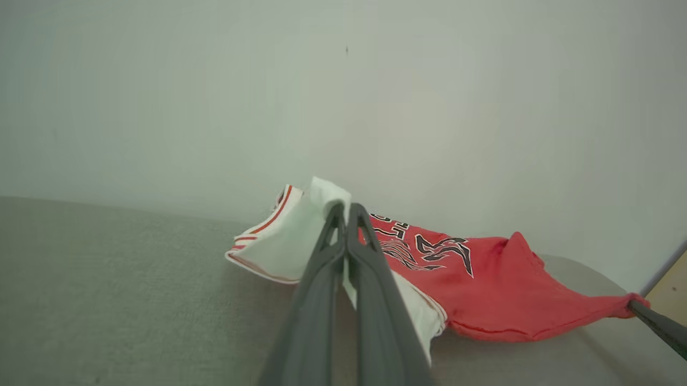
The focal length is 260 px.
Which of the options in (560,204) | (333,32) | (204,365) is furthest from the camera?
(560,204)

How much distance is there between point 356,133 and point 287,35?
0.180m

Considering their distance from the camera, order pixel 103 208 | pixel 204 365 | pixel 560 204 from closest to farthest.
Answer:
pixel 204 365 → pixel 103 208 → pixel 560 204

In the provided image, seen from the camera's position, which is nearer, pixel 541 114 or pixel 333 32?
pixel 333 32

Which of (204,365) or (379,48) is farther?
(379,48)

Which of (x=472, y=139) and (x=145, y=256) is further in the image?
(x=472, y=139)

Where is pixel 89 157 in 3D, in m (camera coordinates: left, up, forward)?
(0.376, 0.041, 0.380)

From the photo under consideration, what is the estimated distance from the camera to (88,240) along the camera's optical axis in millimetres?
215

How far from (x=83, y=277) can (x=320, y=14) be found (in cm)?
40.0

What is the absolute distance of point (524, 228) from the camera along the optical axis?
0.622 metres

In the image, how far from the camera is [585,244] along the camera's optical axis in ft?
2.280

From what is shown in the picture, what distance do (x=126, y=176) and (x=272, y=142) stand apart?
23.1 centimetres

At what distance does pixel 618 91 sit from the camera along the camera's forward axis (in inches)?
20.90

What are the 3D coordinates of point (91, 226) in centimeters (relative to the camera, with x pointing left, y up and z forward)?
(23.0, -3.8, 23.3)

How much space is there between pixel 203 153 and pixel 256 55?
0.170 m

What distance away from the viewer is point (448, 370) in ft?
0.647

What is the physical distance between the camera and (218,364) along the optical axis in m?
0.154

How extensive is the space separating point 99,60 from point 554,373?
62.9cm

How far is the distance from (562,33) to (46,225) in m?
0.773

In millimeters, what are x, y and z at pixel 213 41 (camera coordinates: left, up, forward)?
(176, 201, 359)

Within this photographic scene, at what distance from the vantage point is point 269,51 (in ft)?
1.241

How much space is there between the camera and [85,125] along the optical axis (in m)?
0.363

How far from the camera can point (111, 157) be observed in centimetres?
38.6
